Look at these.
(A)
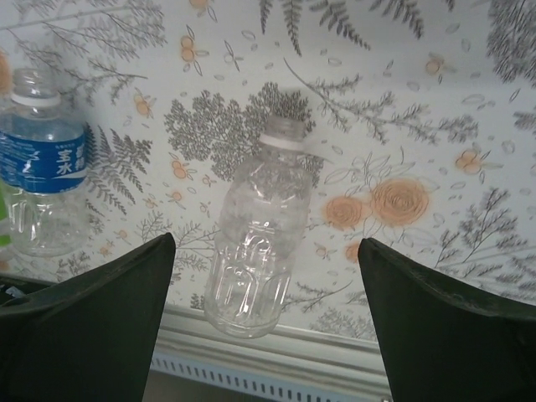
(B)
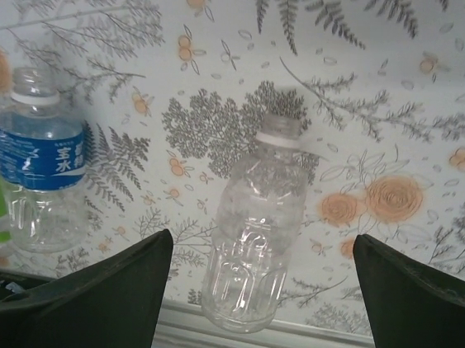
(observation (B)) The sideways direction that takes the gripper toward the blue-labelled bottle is left.
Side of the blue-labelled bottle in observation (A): left.
